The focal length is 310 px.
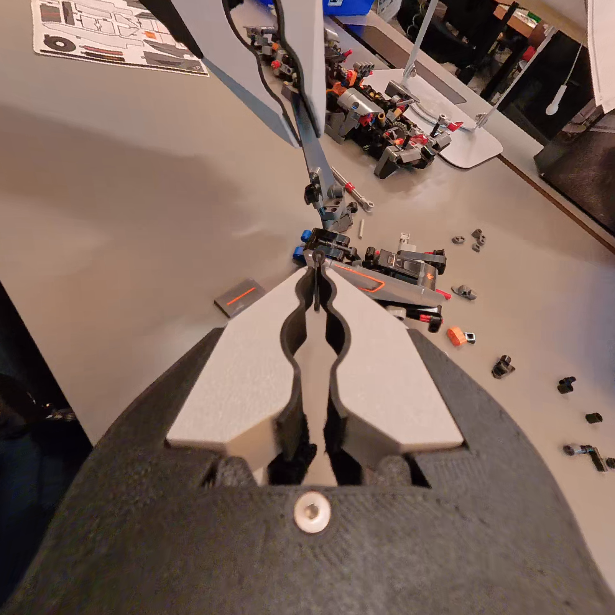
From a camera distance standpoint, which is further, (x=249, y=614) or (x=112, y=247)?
(x=112, y=247)

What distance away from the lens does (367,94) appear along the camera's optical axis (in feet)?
1.175

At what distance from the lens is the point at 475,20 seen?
1.410 meters

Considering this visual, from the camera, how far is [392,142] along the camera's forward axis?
0.334 metres

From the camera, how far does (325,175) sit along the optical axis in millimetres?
201

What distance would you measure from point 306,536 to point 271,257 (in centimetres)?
20.7

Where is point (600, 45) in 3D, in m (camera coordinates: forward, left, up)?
(0.273, -0.273, 0.245)

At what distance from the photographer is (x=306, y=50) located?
0.494 ft

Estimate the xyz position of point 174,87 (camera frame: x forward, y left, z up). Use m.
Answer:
(0.308, 0.134, 0.222)

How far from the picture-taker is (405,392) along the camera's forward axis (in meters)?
0.075

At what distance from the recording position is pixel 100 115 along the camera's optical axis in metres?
0.259

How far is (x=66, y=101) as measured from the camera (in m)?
0.256

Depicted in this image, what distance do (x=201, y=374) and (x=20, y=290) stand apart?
6.51 inches

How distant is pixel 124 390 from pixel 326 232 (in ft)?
0.528

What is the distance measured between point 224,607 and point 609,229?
0.623 meters

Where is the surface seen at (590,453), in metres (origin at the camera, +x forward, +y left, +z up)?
(0.229, -0.212, -0.109)

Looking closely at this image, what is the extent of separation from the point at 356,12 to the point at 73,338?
766 millimetres

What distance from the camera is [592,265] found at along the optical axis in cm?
37.8

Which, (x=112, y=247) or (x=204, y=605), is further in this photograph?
(x=112, y=247)

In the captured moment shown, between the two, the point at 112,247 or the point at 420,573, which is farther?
the point at 112,247

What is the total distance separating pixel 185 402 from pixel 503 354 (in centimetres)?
26.9
